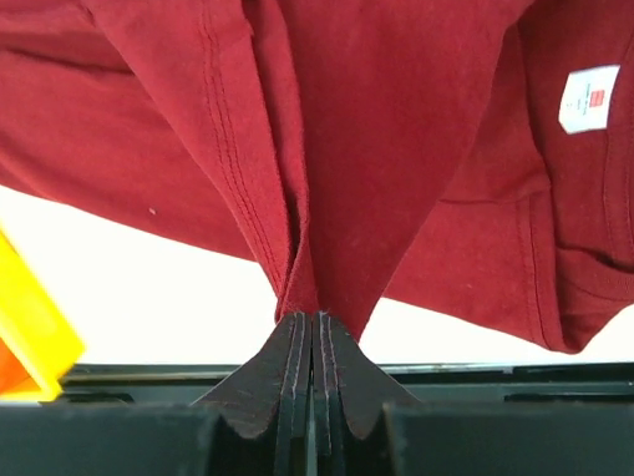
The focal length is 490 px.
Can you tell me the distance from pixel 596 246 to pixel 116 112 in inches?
11.67

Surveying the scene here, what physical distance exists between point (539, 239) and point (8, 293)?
470 mm

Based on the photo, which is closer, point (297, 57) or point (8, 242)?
point (297, 57)

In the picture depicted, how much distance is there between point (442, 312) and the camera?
0.291 m

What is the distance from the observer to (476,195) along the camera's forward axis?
0.249 m

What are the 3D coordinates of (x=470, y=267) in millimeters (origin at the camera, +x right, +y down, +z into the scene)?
(84, 16, 269)

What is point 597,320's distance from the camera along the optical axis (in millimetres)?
254

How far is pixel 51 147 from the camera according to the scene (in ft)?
1.222

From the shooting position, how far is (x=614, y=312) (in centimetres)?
24.7

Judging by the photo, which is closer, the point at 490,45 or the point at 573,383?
the point at 490,45

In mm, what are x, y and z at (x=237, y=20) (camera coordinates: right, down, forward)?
(-34, -92, 210)

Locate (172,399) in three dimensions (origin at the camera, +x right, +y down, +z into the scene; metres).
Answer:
(-0.147, 0.164, 0.491)

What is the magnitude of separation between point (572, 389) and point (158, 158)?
299mm

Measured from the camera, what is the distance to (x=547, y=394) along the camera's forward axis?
0.295 m

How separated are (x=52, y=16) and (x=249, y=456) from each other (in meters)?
0.337

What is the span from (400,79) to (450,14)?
0.102 ft

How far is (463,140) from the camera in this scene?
197mm

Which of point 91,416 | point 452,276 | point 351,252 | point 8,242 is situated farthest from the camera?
point 8,242

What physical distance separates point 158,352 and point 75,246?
0.123 metres

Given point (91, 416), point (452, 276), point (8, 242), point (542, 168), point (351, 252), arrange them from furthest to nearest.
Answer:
point (8, 242) > point (452, 276) > point (542, 168) > point (351, 252) > point (91, 416)

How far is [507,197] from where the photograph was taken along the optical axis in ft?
0.795

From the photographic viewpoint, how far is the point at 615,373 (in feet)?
0.887

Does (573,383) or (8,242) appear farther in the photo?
(8,242)
